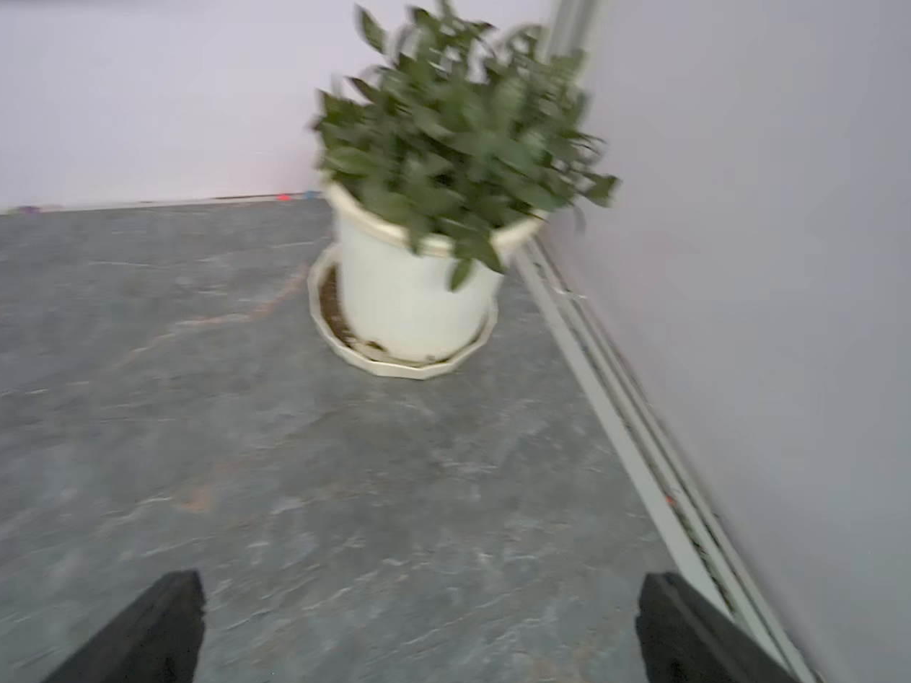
fingers to the potted plant how far Around 228 millimetres to the potted plant.
